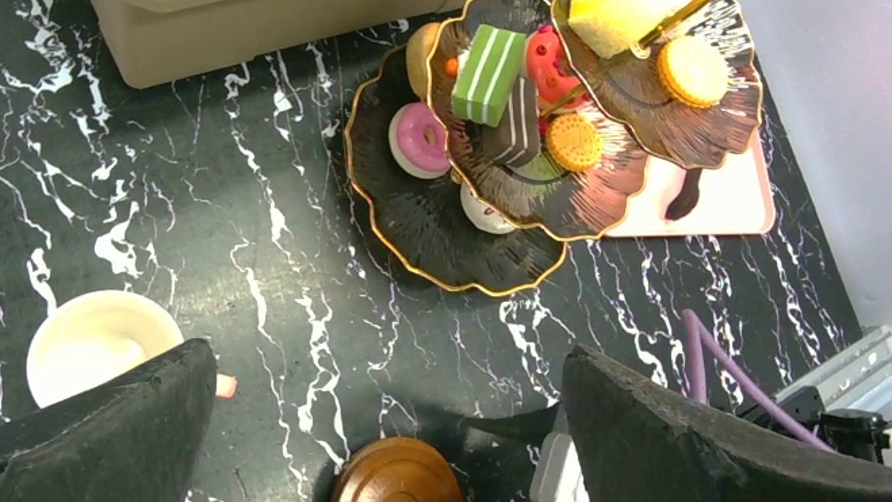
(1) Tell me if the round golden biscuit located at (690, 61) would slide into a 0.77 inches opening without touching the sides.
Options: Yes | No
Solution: No
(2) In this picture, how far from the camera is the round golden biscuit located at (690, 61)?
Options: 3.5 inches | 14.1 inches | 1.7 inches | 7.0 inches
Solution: 14.1 inches
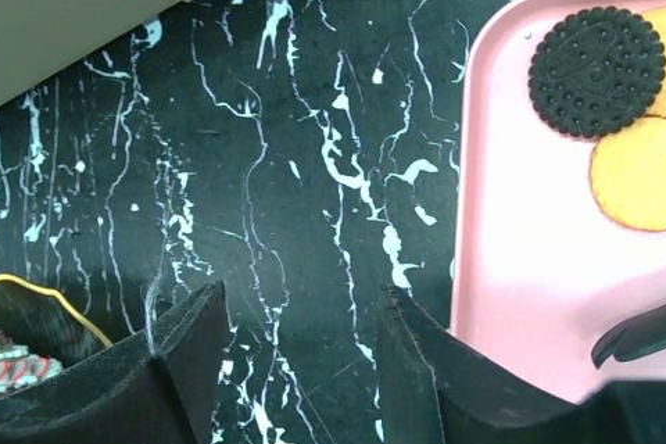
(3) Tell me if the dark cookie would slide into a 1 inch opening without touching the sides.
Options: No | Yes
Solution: No
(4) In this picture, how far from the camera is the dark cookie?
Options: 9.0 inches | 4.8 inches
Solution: 9.0 inches
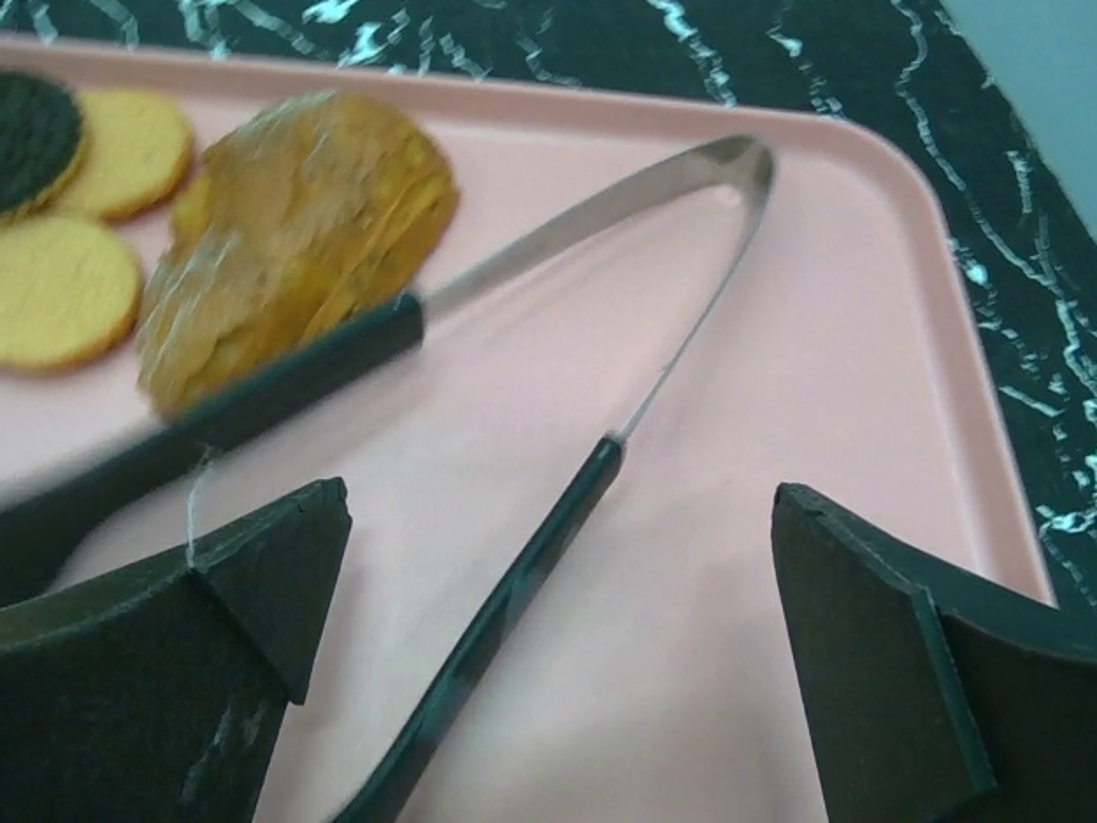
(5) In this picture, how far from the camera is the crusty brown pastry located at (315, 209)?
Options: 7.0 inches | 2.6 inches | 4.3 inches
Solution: 7.0 inches
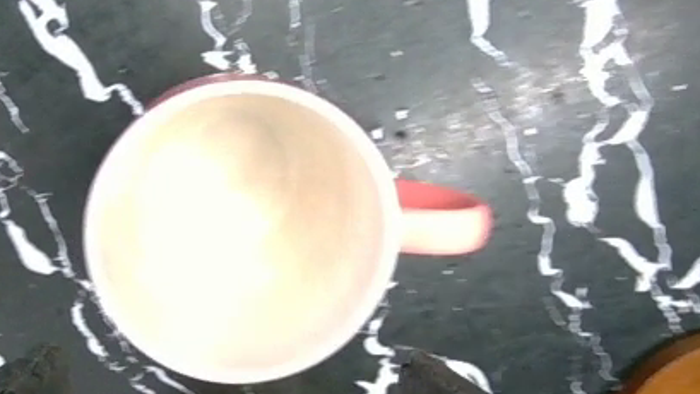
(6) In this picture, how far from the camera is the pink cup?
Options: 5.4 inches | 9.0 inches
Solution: 9.0 inches
